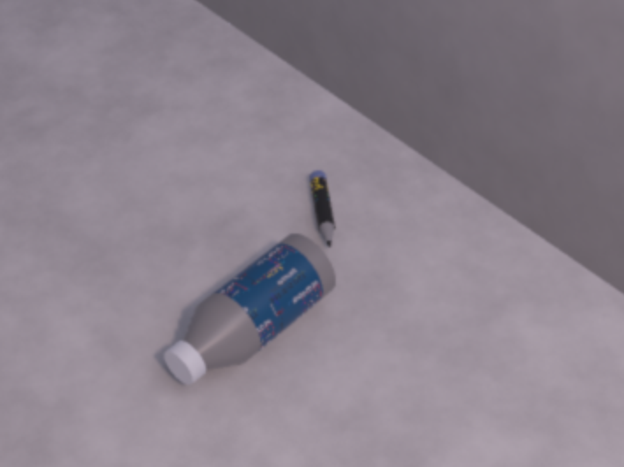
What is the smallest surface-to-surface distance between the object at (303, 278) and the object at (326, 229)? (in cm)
4 cm
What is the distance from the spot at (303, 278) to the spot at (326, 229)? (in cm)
10 cm
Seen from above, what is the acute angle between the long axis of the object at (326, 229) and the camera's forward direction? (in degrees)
6 deg
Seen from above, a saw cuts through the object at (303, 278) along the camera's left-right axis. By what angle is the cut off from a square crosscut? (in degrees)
43 deg
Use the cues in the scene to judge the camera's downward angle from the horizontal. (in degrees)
44 deg
